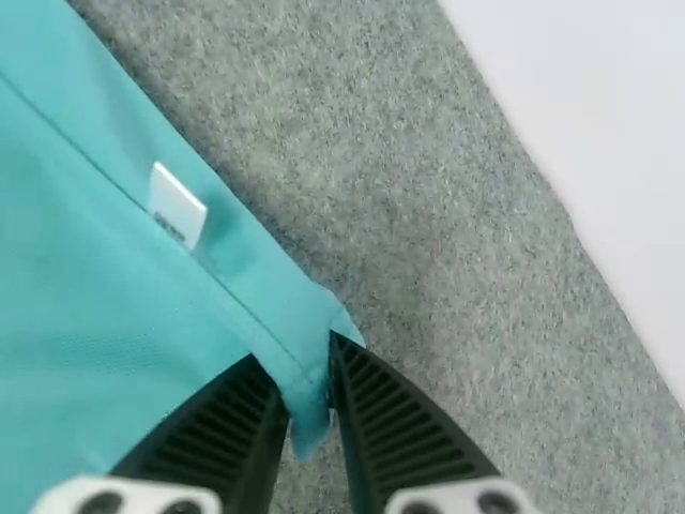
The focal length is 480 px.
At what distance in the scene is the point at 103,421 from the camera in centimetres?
14.6

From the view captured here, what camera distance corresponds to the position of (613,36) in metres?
0.210

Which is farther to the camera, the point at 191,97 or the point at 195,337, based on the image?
the point at 191,97

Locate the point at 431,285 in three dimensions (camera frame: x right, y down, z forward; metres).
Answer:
(0.038, 0.013, 0.234)

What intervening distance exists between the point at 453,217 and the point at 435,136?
0.041 m

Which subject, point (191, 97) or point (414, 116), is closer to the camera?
point (191, 97)

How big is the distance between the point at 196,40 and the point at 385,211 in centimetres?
10.4

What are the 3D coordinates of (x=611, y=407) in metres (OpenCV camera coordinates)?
(0.160, 0.092, 0.299)

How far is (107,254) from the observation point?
14.7 cm

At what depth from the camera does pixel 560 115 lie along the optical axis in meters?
0.250

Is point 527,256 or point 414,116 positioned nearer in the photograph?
point 414,116

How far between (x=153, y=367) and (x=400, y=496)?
0.340 feet

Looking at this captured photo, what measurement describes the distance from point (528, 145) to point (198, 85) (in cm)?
18.0

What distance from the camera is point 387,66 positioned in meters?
0.226

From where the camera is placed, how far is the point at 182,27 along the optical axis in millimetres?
180

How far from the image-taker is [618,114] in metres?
0.232

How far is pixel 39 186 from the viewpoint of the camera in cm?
14.1

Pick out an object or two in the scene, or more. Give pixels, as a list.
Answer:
- small white label (177, 220)
